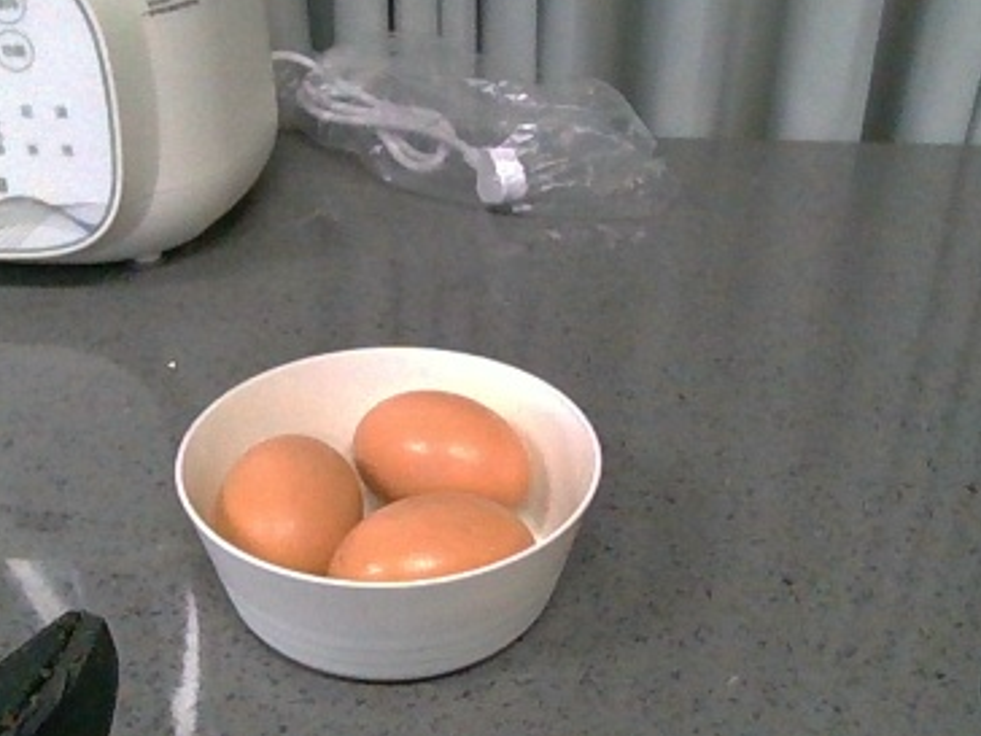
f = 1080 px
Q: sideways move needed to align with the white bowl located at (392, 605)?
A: left: 2.1 cm
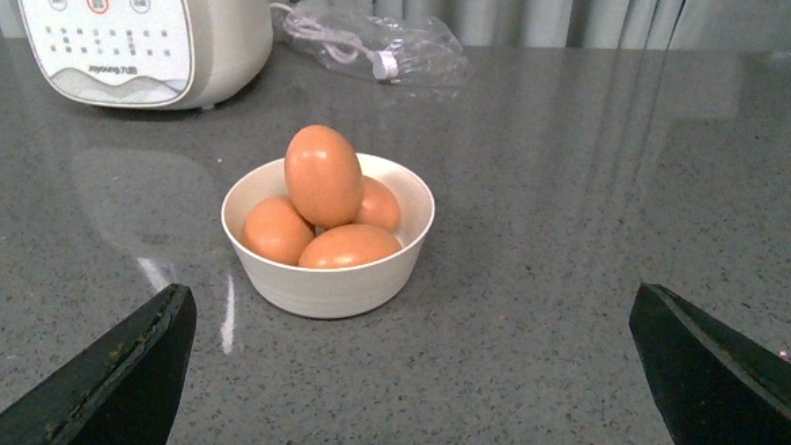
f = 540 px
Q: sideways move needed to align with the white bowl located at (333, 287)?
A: left: 2.1 cm
